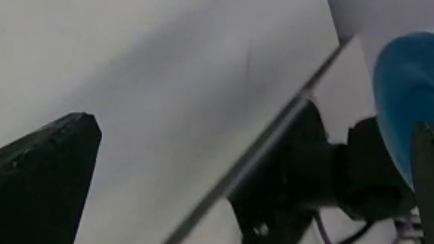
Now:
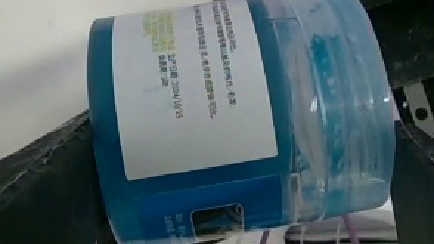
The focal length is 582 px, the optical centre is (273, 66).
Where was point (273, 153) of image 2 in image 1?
moved
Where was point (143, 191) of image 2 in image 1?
moved
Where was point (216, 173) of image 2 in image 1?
moved
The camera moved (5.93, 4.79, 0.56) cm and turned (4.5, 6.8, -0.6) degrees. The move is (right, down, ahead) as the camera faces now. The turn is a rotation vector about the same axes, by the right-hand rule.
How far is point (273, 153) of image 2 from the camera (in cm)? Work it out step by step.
Same point in image 1: it moved, so can't triangulate
Estimated depth: about 13.3 cm
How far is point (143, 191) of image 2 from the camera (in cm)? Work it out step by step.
Same point in image 1: it moved, so can't triangulate
Estimated depth: about 13.1 cm
